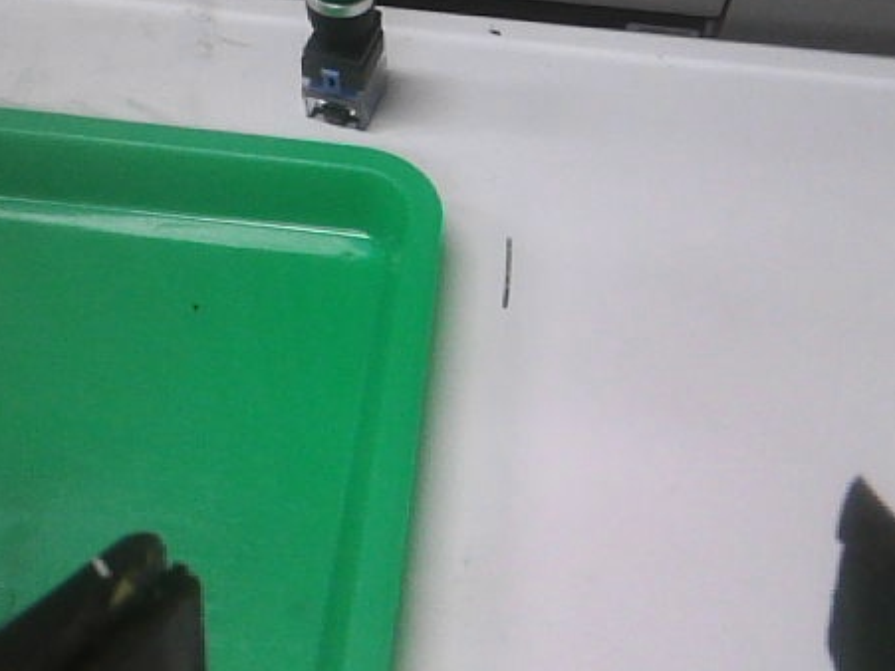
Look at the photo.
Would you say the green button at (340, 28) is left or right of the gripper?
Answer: Left.
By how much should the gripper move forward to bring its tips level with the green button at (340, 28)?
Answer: 33.7cm.
